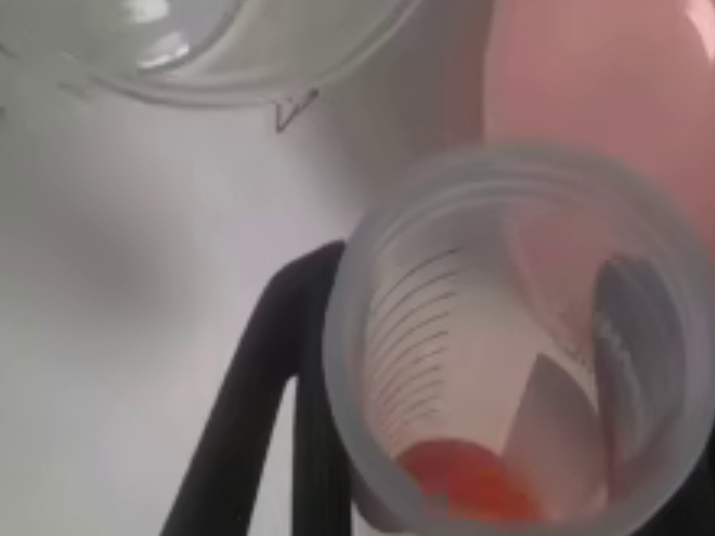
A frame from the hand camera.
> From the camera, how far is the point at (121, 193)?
About 25.6 centimeters from the camera.
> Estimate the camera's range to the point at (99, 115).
About 25.2 centimeters from the camera.
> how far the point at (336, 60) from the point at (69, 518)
Looks like 13.3 centimeters.
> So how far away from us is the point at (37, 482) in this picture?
25.8 centimeters or so.
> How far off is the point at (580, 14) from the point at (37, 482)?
I get 18.2 centimeters.
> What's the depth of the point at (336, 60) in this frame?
27.0 centimeters, roughly.
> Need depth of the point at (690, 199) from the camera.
Around 29.4 centimeters.
